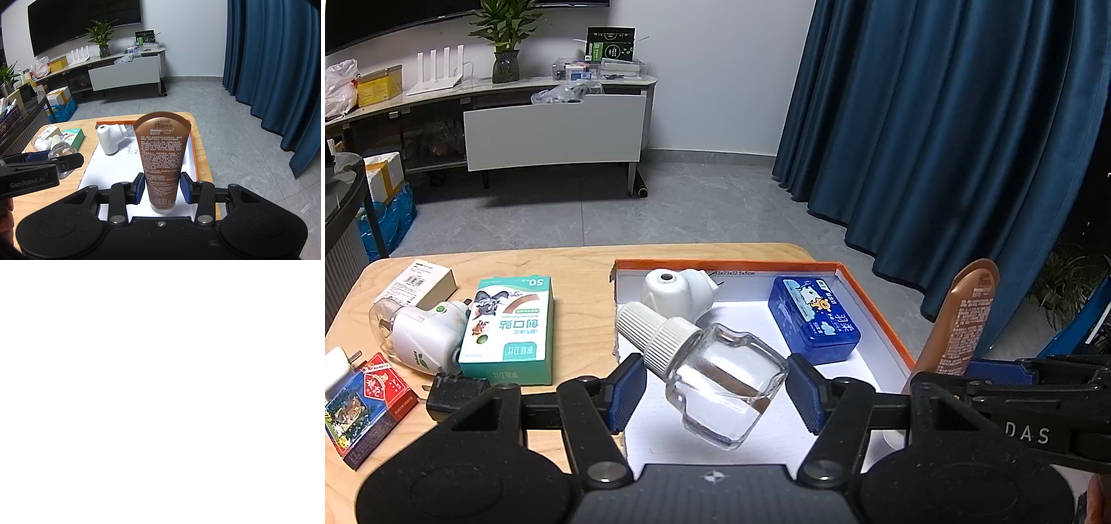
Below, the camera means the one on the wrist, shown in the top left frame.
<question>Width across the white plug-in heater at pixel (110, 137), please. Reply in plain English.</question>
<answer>The real width of the white plug-in heater at pixel (110, 137) is roughly 0.065 m.</answer>
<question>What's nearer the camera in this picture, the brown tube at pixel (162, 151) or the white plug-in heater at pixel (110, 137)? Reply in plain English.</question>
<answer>Looking at the brown tube at pixel (162, 151) and the white plug-in heater at pixel (110, 137), what sits nearer the lens is the brown tube.</answer>
